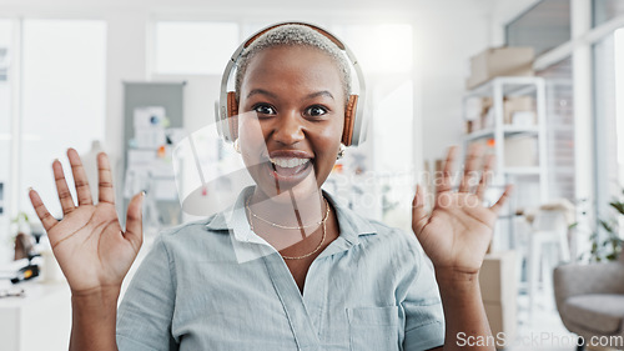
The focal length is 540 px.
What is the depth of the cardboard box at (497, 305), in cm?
213.9
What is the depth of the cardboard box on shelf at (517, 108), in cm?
394.1
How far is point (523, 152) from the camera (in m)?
3.979
